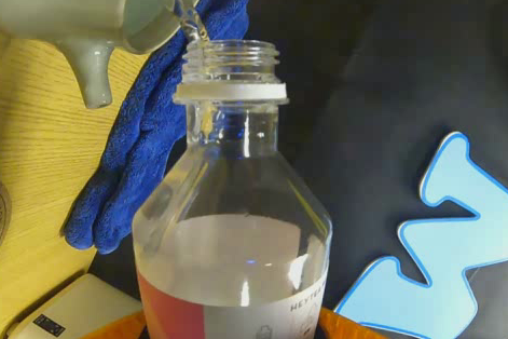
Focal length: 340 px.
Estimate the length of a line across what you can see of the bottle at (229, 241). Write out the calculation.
True size ≈ 5.4 cm
Edge pixels: (131, 228), (328, 255)
Apparent size = sqrt((328 - 131)^2 + (255 - 228)^2) = 199 px
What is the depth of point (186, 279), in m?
0.079
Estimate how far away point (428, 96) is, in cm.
38.8
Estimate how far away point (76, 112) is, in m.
0.257
